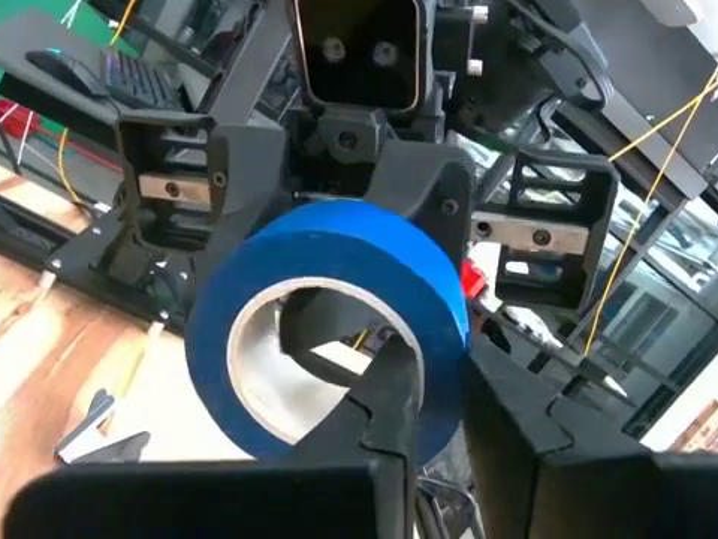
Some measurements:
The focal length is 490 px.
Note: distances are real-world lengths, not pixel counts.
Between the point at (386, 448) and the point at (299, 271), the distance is 5 centimeters.
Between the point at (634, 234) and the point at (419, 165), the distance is 412 centimeters.
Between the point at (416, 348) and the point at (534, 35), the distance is 19 centimeters.
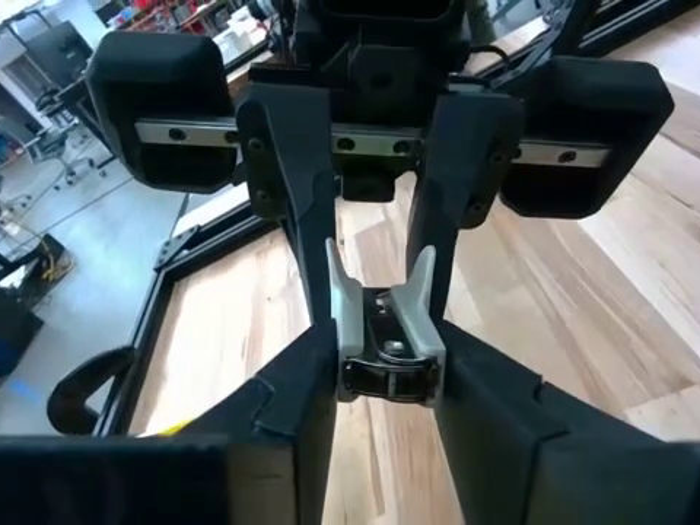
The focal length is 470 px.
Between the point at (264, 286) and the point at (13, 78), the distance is 473 centimeters.
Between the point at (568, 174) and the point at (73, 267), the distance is 414 centimeters.
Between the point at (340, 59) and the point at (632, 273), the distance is 23 centimeters.
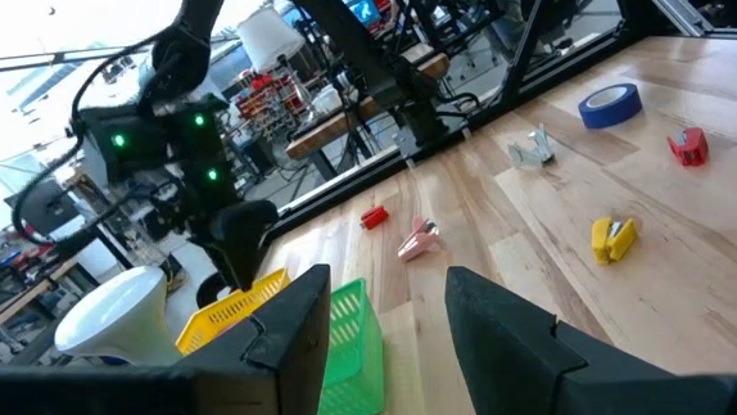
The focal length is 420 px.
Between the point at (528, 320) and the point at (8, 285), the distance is 429 centimeters.
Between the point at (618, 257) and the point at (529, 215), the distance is 13 centimeters.
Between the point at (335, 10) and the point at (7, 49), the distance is 473 centimeters.
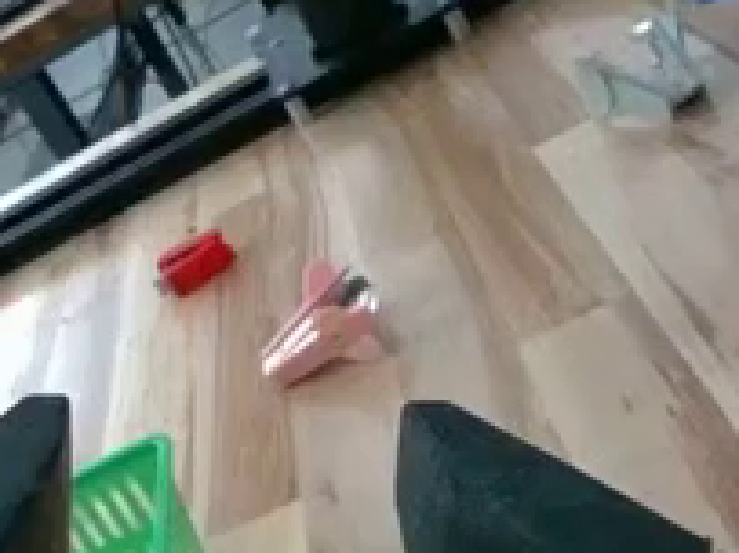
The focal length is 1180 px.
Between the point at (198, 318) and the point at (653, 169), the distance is 23 centimeters.
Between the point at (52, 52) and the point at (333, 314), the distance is 137 centimeters.
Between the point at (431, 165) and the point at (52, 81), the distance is 146 centimeters.
